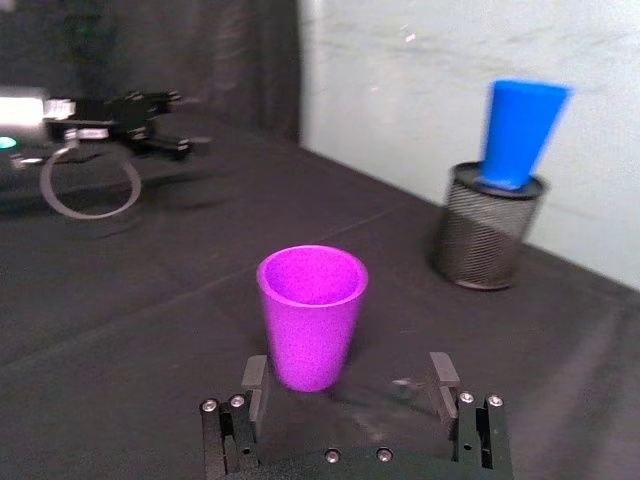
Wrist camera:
Prompt: How wide do my fingers need to spread to hold the purple cup seen at (312, 284)?
Response: 56mm.

Prompt: Could you estimate how far the blue cup seen at (525, 107) is from the camera?
Response: 311mm.

Prompt: Longest visible extent of the purple cup seen at (312, 284)?
Response: 94mm.

